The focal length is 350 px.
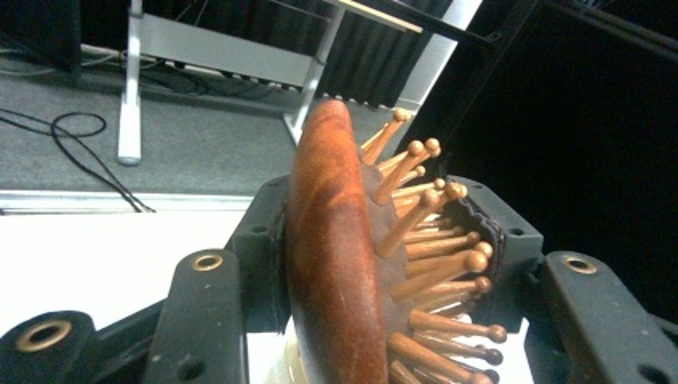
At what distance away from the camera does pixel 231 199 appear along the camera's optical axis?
1.270m

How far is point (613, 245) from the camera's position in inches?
37.12

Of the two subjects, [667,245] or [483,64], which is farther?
[483,64]

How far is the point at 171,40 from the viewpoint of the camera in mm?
1339

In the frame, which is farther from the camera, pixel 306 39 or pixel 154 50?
pixel 306 39

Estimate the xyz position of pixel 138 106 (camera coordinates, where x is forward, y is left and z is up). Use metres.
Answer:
(1.402, 0.815, 0.350)

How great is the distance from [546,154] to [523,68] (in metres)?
0.327

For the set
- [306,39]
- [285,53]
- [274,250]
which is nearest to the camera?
[274,250]

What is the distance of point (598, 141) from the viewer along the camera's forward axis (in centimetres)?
100.1

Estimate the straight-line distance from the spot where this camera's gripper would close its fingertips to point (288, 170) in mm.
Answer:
1445

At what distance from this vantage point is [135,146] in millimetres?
1244

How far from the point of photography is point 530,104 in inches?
46.76

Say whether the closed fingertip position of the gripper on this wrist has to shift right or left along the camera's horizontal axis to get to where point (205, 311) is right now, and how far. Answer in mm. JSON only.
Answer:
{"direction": "left", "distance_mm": 33}

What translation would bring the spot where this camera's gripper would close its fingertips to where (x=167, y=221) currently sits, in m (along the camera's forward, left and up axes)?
(0.224, 0.177, -0.021)

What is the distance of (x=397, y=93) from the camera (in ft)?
7.971

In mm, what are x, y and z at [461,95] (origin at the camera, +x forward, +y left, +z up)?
(1282, -453, 360)

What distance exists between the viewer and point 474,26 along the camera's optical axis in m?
1.195

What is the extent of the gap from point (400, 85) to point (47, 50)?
74.28 inches

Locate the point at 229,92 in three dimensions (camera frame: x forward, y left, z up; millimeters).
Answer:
(1855, 587, 538)

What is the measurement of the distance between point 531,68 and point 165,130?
140.7 cm

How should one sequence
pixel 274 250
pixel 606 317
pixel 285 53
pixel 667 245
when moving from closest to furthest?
pixel 606 317 < pixel 274 250 < pixel 667 245 < pixel 285 53

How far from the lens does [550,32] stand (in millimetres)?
1129

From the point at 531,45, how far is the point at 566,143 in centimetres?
36.6

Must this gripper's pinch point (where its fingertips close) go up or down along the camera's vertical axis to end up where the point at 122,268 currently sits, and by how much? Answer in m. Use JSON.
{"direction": "down", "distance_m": 0.053}

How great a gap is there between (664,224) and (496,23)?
785mm

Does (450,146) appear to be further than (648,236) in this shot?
Yes

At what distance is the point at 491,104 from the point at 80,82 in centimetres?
165.4
